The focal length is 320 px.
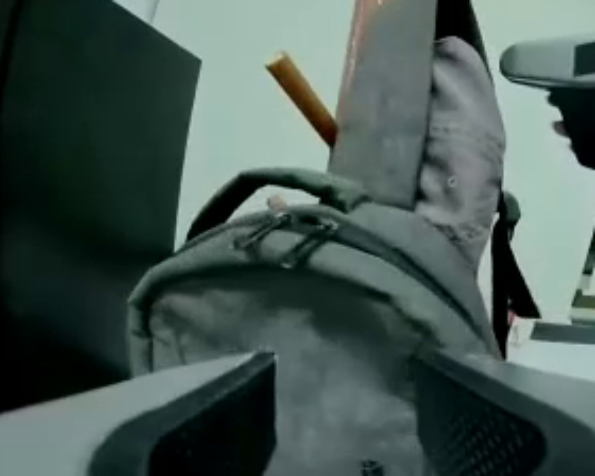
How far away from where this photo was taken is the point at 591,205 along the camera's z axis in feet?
2.626

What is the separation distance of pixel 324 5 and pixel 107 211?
90.9cm

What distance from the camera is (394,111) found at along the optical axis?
189mm

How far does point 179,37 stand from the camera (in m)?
0.989

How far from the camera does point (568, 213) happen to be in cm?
82.7

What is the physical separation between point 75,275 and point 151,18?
3.558 ft

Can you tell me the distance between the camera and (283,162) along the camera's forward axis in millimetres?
1000

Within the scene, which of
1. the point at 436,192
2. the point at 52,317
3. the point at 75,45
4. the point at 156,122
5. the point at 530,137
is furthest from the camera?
the point at 530,137

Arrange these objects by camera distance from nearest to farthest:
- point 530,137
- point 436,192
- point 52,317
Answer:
point 436,192 → point 52,317 → point 530,137

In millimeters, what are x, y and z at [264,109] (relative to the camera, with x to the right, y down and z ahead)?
(-112, -409, 979)

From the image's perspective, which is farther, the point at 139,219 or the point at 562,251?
the point at 562,251

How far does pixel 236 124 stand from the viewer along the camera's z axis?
3.308 ft

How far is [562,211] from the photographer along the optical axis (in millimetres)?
832

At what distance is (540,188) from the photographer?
2.739 feet

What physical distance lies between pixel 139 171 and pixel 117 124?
8.1 cm

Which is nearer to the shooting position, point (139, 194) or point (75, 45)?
point (75, 45)

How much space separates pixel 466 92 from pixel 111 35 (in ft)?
1.269

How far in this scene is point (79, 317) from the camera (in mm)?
377

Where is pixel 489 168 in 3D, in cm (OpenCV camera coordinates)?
(11.3, -3.9, 16.5)

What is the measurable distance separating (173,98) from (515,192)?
0.965 m

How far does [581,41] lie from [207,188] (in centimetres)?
106.5

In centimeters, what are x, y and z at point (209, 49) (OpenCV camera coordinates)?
(-31.5, -62.8, 97.6)
